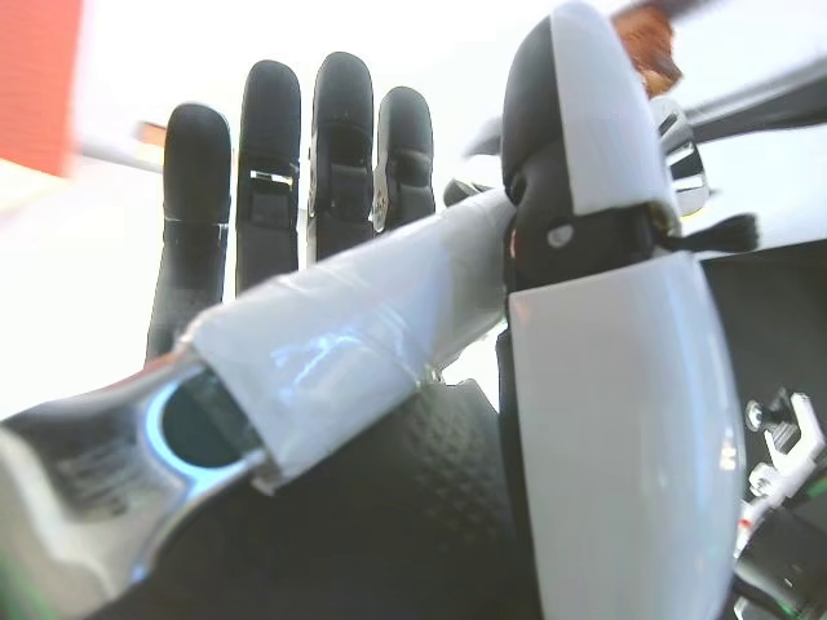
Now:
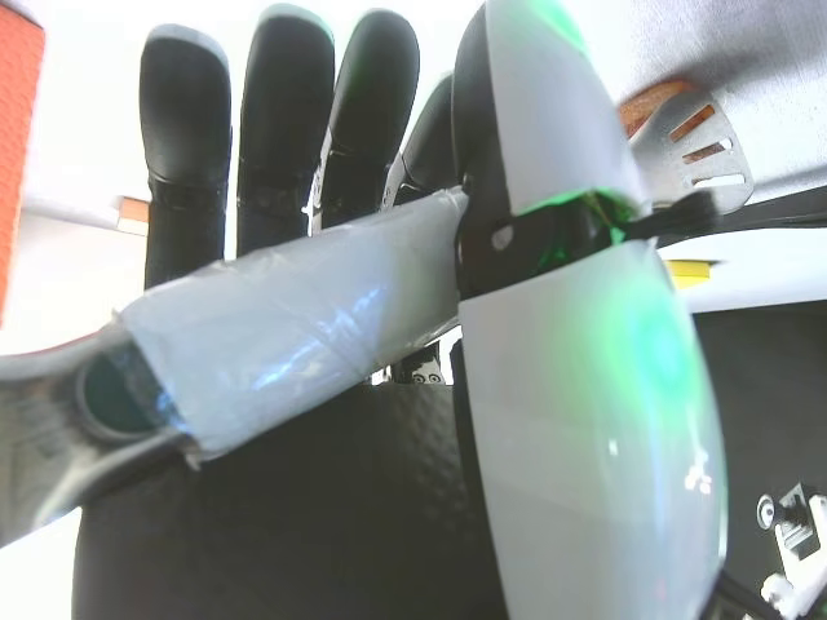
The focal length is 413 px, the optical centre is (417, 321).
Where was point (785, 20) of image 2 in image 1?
out of view
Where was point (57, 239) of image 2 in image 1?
[77, 174]
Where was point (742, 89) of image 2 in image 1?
out of view
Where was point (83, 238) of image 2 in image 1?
[101, 173]
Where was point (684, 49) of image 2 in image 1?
out of view
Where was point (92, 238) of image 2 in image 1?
[110, 174]
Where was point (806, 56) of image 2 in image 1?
out of view
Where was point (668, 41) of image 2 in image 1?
out of view
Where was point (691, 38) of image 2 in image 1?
out of view
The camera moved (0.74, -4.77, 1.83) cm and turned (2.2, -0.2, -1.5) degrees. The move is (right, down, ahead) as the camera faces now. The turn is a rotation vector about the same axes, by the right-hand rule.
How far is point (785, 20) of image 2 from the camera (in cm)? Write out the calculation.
Same point in image 1: out of view, so can't triangulate
Depth by eye ≈ 12.2 cm
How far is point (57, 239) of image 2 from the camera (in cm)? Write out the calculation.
Same point in image 1: (77, 174)
Lens distortion: too large to triangulate
Depth by eye ≈ 28.7 cm
